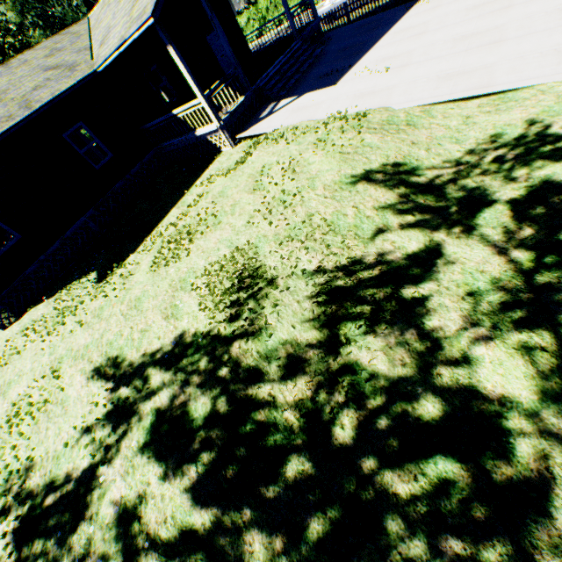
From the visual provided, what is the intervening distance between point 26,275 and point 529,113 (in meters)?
16.2

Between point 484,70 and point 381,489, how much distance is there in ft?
32.4

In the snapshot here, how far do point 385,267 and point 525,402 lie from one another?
257 centimetres

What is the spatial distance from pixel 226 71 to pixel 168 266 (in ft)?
50.9

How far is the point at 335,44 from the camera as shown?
13.8 m

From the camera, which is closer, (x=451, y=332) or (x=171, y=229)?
(x=451, y=332)

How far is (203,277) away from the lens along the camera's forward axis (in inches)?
255

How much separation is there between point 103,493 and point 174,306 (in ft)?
11.1

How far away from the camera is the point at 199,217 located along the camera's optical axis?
8328mm

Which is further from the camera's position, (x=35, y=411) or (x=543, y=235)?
(x=35, y=411)

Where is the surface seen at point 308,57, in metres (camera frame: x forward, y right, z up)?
(14.16, 1.39, 11.26)

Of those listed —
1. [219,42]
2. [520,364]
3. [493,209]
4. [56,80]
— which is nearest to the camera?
[520,364]

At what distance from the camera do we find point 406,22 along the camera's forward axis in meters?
11.8

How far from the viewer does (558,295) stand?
3682 millimetres

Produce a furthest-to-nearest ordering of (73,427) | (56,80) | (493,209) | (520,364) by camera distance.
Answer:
(56,80) → (73,427) → (493,209) → (520,364)

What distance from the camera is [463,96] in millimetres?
7074

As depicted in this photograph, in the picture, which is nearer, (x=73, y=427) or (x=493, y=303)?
(x=493, y=303)

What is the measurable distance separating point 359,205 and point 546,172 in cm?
315

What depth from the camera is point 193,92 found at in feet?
50.4

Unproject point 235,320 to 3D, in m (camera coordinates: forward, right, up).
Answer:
(5.25, -0.84, -0.75)

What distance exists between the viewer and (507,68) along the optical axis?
23.2ft

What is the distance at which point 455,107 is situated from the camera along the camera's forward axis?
716 centimetres

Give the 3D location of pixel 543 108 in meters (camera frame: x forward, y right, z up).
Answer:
(5.84, 5.45, 3.59)
